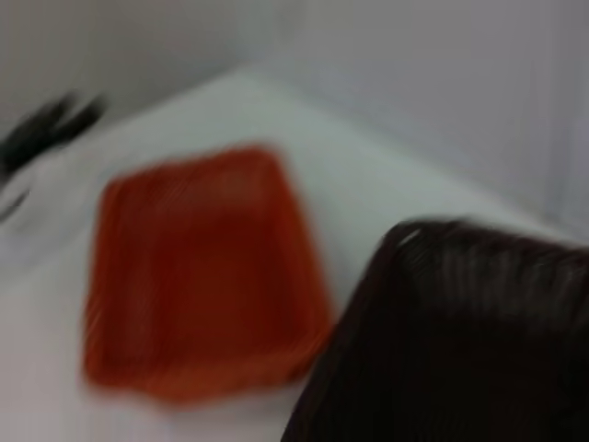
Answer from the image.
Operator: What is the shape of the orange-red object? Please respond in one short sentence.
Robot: It is roughly rectangular with rounded corners.
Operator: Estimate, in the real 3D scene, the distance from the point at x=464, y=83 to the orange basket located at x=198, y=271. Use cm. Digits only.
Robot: 36.5
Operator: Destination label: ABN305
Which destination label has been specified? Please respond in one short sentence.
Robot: The specified destination label is ABN305.
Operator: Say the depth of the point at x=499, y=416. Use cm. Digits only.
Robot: 44.3
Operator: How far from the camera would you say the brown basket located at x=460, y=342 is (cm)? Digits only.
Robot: 49.9
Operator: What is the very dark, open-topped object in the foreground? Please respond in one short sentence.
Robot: It is a dark basket or bin.
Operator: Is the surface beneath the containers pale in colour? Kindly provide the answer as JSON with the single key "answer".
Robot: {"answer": "yes"}
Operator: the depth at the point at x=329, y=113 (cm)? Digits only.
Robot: 83.5
